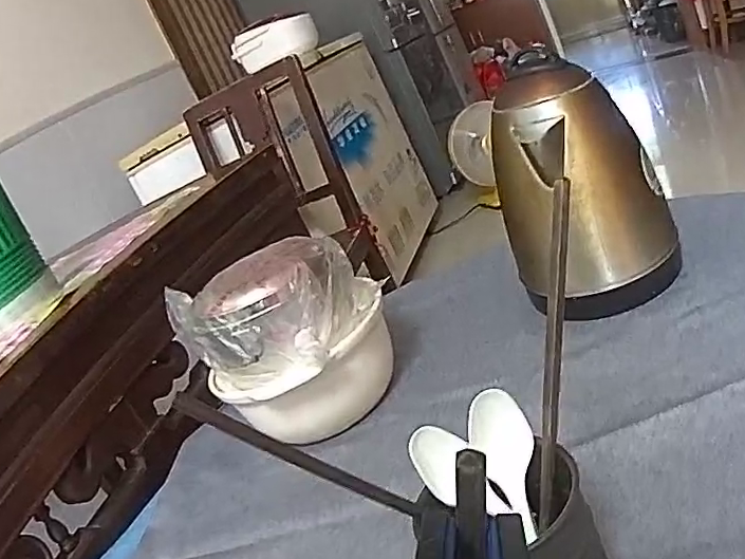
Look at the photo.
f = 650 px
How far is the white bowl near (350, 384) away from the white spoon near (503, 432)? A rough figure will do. 0.26m
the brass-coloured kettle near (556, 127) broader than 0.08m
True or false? true
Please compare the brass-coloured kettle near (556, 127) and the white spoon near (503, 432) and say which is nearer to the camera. the white spoon
